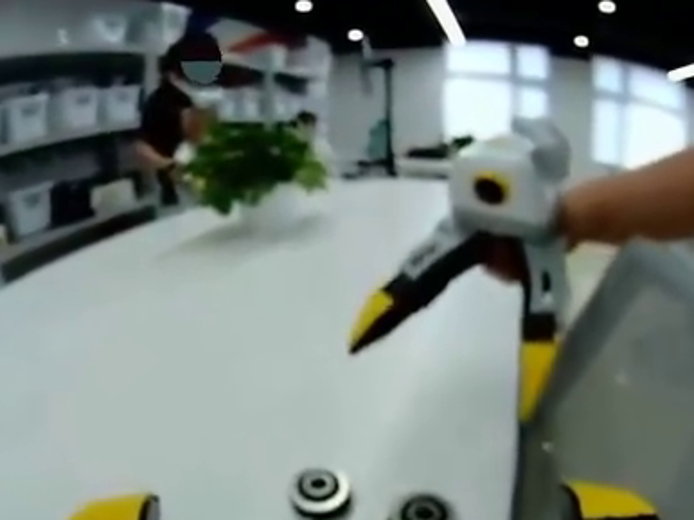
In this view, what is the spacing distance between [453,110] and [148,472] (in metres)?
4.90

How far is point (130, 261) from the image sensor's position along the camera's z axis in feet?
2.68

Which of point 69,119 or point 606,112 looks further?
point 606,112

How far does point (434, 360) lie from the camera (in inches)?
15.81

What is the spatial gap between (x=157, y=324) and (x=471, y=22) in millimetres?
5129

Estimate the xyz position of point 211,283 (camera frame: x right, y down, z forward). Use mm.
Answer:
(-240, 37, 648)

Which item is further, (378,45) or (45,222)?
(378,45)

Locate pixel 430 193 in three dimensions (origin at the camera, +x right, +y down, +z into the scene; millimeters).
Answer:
(334, -274, 1508)

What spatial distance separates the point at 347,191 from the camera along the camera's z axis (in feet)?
5.14

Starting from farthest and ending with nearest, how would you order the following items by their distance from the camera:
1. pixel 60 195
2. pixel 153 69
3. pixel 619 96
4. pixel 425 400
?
pixel 619 96 → pixel 153 69 → pixel 60 195 → pixel 425 400

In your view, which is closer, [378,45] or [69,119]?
[69,119]

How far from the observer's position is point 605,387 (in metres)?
0.25

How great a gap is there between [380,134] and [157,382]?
6.555 ft

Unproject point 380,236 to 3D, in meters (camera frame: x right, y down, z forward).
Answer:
(0.077, -0.055, 0.884)

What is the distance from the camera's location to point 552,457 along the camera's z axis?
0.858 feet

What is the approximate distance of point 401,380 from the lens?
1.215 feet

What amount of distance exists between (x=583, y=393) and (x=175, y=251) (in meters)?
0.87

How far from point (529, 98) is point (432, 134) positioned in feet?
4.42

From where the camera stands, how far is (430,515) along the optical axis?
0.20 meters

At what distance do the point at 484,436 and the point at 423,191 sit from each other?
4.427ft

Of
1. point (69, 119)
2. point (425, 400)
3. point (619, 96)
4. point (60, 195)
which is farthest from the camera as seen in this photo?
point (619, 96)

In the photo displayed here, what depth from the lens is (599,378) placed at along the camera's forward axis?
0.26 metres

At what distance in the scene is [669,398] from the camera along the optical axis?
0.17 meters
